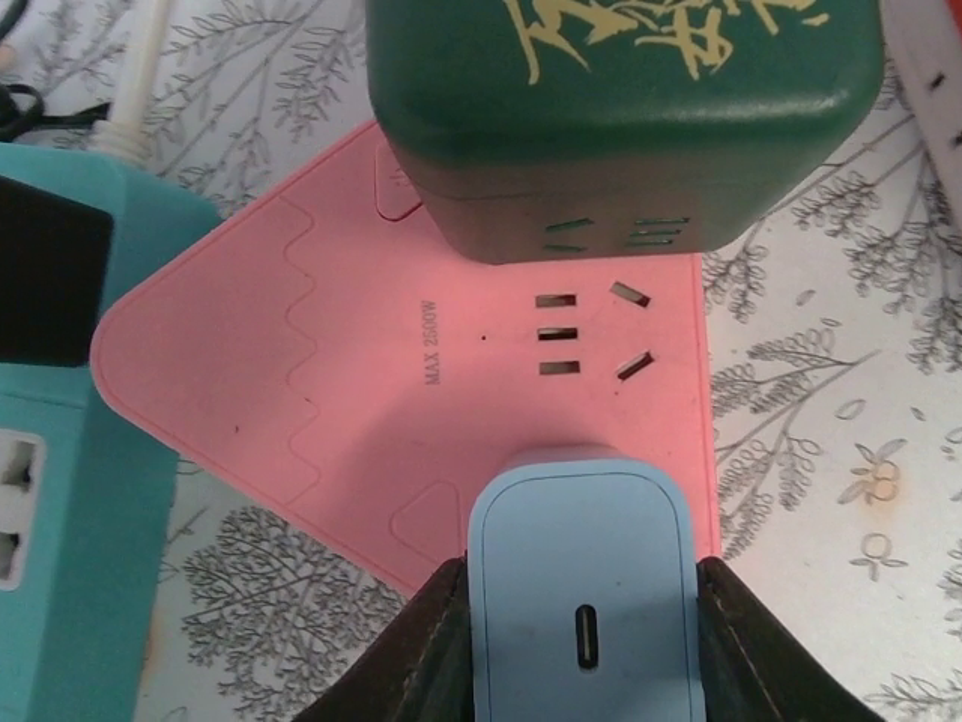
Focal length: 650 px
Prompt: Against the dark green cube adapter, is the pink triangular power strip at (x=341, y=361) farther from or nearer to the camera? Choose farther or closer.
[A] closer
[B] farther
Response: [B]

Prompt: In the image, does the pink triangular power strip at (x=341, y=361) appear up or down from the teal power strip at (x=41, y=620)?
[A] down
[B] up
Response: [B]

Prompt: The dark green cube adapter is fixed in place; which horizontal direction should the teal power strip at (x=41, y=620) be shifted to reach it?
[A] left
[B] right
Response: [B]

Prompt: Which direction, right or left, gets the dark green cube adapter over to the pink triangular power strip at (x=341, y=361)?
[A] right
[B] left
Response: [B]

